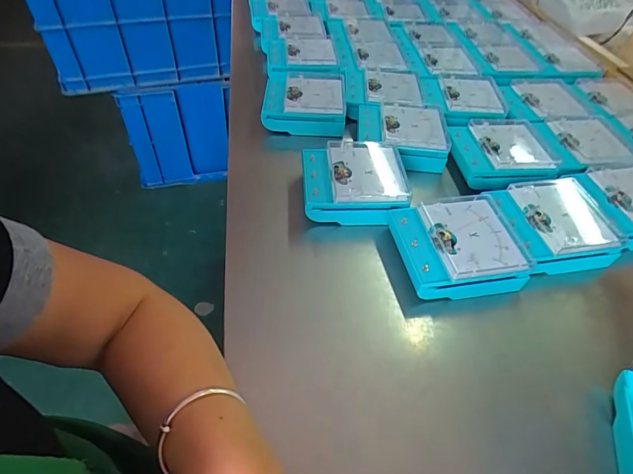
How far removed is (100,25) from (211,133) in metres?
0.448

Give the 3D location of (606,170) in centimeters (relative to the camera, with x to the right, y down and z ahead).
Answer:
(34.6, -8.0, 47.0)

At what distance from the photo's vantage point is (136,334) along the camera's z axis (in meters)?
0.282

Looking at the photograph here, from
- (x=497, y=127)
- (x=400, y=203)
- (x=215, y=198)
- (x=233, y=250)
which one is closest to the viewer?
(x=400, y=203)

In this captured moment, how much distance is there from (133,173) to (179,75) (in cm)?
45.1

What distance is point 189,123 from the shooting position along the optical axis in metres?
1.423

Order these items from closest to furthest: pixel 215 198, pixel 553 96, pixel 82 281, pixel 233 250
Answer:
pixel 82 281
pixel 233 250
pixel 553 96
pixel 215 198

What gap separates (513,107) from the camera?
56.7cm

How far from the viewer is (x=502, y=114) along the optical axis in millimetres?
549

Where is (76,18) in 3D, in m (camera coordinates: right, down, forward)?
(-0.673, -0.613, 1.105)

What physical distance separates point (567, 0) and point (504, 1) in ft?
0.392

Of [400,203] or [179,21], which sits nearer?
[400,203]

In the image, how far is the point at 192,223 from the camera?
1.456 m

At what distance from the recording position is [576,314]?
39.1 cm

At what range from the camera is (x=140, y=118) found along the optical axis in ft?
4.441

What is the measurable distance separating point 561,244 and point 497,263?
74 mm

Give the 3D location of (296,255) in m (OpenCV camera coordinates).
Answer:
(-0.023, 0.022, 0.453)

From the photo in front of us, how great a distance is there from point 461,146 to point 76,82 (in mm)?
1183

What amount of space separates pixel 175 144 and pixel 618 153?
1351 mm

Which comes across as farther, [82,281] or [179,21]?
[179,21]

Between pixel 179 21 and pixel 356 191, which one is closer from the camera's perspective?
pixel 356 191

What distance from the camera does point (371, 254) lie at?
0.415 m

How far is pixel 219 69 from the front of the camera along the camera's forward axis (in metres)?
1.280
